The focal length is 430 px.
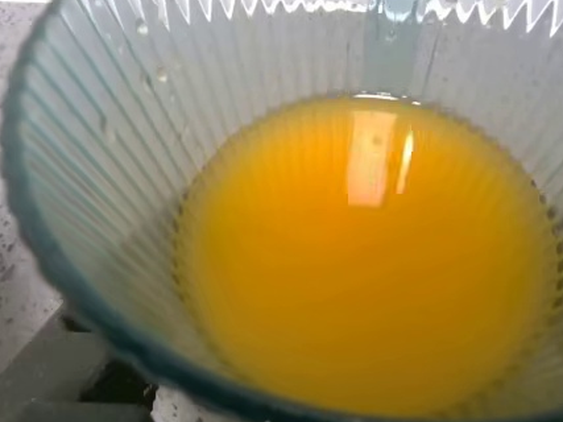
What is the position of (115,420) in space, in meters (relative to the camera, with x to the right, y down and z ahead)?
(-0.025, 0.031, 0.065)

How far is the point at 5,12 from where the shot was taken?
0.250m

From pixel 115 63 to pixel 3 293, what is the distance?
0.099 meters

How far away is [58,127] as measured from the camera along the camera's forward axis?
0.092 metres

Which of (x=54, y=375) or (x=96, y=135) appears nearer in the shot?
(x=54, y=375)

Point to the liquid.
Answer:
[367, 247]

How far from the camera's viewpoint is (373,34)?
0.448 feet

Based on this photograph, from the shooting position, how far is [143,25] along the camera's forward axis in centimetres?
11.2

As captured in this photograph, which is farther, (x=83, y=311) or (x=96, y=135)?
(x=96, y=135)

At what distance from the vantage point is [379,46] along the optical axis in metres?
0.138

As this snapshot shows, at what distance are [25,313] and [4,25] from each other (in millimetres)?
171

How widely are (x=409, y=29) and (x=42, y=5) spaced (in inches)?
8.29

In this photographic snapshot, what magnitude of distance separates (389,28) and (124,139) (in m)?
0.087

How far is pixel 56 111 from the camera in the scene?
9.3 centimetres

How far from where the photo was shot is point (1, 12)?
25.0 cm

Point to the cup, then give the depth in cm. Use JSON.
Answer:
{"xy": [102, 180], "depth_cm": 10.0}

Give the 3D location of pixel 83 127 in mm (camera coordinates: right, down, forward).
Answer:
(-43, -18, 98)

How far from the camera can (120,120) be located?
108 mm
